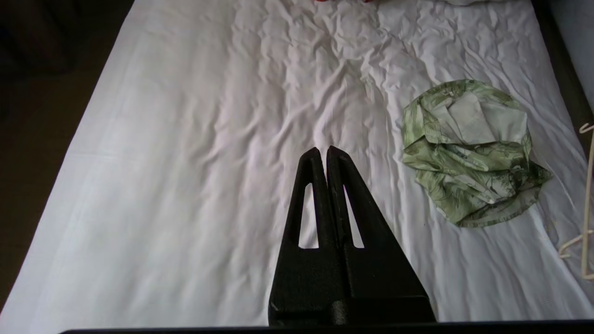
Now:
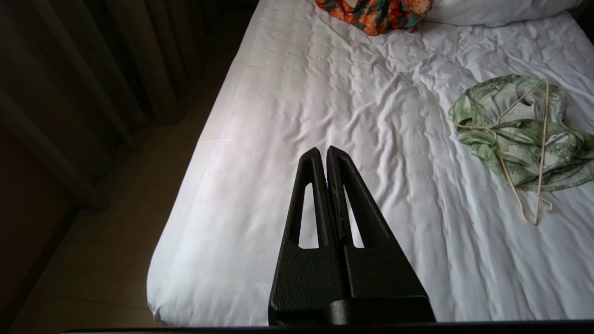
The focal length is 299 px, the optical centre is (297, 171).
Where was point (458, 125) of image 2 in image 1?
[407, 144]
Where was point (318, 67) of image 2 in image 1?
[245, 45]
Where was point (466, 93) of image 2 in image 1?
[418, 101]
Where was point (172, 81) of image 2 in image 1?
[54, 14]
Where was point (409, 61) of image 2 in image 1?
[358, 45]
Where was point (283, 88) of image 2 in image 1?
[194, 75]
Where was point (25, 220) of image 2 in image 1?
out of view
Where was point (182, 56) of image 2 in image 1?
out of view
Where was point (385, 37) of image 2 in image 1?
[334, 4]
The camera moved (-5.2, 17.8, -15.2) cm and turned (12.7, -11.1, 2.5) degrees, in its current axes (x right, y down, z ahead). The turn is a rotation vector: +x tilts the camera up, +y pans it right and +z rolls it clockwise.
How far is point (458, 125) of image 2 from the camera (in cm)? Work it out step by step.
In image 1: (407, 144)
Lens distortion: small
Without the rotation = (407, 144) rotated by (-12.7, 11.1, -2.5) degrees = (479, 205)
Parallax in y = 205 - 125 = 80 px
Pixels from centre = 205 - 171 = 34 px
Depth = (focal length × move down - pixels from centre × move ahead) / parallax = (299 × 17.8 - 34 × (-15.2)) / 80 = (5322.2 - (-516.8)) / 80 = 5839 / 80 = 73.0 cm
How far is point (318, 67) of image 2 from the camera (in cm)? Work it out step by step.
In image 1: (245, 45)
Lens distortion: small
Without the rotation = (245, 45) rotated by (-12.7, 11.1, -2.5) degrees = (301, 120)
Parallax in y = 120 - 67 = 53 px
Pixels from centre = 120 - 171 = -51 px
Depth = (focal length × move down - pixels from centre × move ahead) / parallax = (299 × 17.8 - (-51) × (-15.2)) / 53 = (5322.2 - 775.2) / 53 = 4547 / 53 = 85.8 cm
